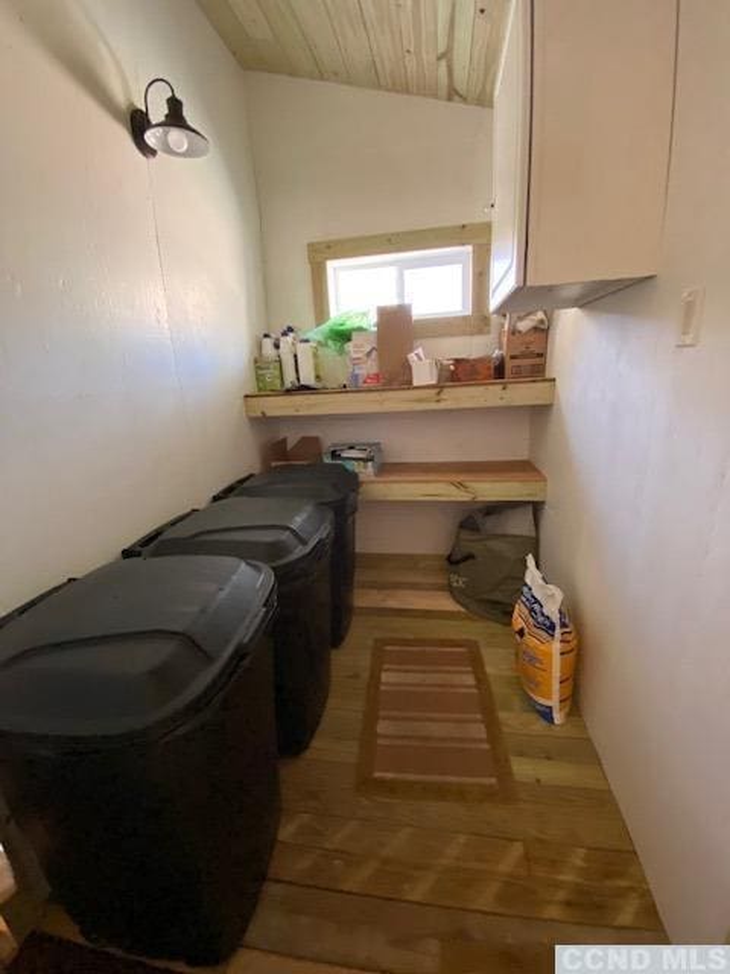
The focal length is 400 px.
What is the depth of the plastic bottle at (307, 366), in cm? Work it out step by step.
Opposite edges: (305, 339), (308, 387)
Physical span ≈ 26.8 cm
Span in the image = √((308 − 305)² + (387 − 339)²) = 48 px
Distance = focal length × physical span ÷ span in the image = 400 × 26.8 ÷ 48 = 223.3 cm
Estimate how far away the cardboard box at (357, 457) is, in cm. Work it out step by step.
Opposite edges: (325, 460), (381, 458)
Physical span ≈ 30.5 cm
Span in the image = √((381 − 325)² + (460 − 458)²) = 56 px
Distance = focal length × physical span ÷ span in the image = 400 × 30.5 ÷ 56 = 217.9 cm
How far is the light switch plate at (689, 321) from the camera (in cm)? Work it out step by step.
Opposite edges: (693, 288), (687, 348)
Physical span ≈ 12.5 cm
Span in the image = √((693 − 687)² + (348 − 288)²) = 60 px
Distance = focal length × physical span ÷ span in the image = 400 × 12.5 ÷ 60 = 83.3 cm
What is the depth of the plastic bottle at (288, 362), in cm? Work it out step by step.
Opposite edges: (287, 327), (289, 389)
Physical span ≈ 35.1 cm
Span in the image = √((289 − 287)² + (389 − 327)²) = 62 px
Distance = focal length × physical span ÷ span in the image = 400 × 35.1 ÷ 62 = 226.5 cm
